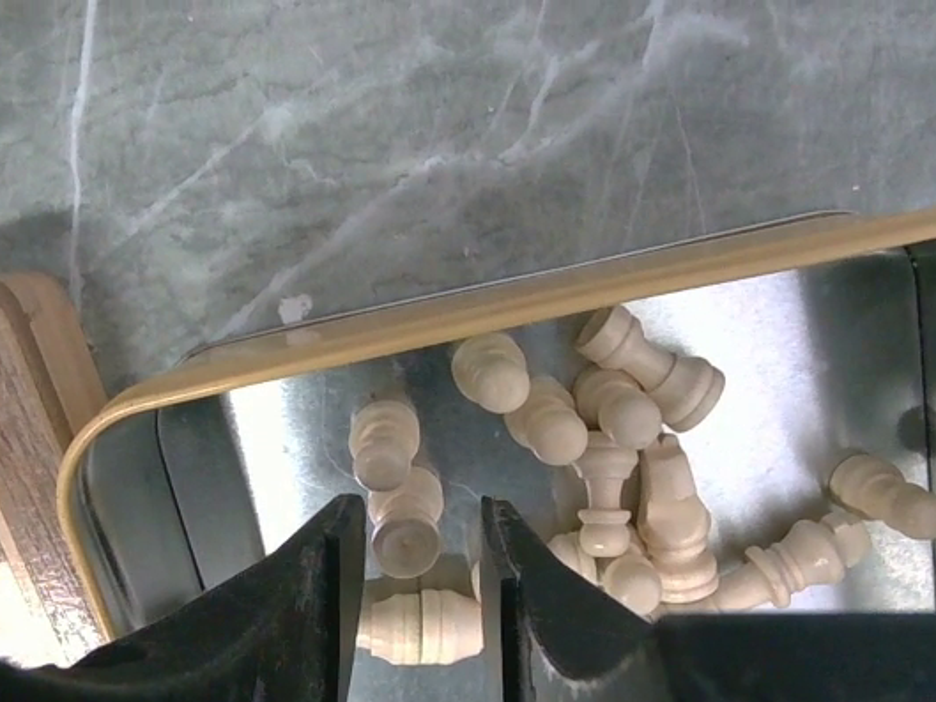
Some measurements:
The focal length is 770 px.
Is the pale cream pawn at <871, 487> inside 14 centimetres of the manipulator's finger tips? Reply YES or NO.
YES

